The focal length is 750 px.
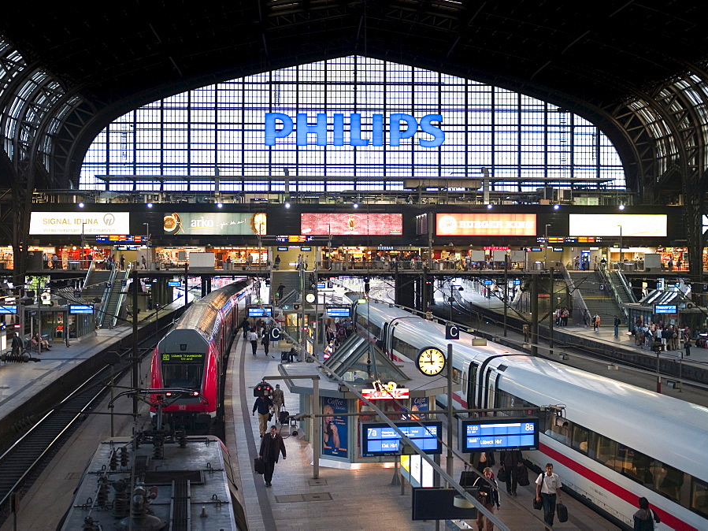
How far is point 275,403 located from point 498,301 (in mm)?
53737

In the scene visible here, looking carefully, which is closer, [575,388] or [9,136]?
[575,388]

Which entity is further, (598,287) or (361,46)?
(361,46)

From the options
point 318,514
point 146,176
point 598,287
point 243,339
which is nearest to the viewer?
point 318,514

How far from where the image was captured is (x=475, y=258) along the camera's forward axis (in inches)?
2342

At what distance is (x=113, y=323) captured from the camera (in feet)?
164

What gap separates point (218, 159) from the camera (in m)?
72.1

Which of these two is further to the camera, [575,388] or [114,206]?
[114,206]

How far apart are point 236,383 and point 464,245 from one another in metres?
38.5

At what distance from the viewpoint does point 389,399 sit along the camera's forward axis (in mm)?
16504

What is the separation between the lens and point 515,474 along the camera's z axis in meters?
16.6

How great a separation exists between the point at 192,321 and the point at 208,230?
41.9 m

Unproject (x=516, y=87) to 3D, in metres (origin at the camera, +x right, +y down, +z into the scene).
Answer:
(15.70, -17.19, 72.51)

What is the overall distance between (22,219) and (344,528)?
182ft

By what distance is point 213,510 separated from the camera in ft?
31.1

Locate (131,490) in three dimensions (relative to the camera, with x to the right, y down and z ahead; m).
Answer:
(-2.67, 2.71, 9.00)

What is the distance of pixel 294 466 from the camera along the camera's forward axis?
19.0m

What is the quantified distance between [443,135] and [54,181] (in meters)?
36.7

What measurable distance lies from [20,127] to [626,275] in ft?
166

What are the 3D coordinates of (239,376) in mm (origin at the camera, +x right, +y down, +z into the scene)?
(-5068, 4910, 33195)

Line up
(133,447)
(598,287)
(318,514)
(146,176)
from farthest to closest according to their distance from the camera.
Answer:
(146,176) > (598,287) > (318,514) > (133,447)

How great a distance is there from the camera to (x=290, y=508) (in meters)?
15.7

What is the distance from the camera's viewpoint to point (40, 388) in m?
25.8
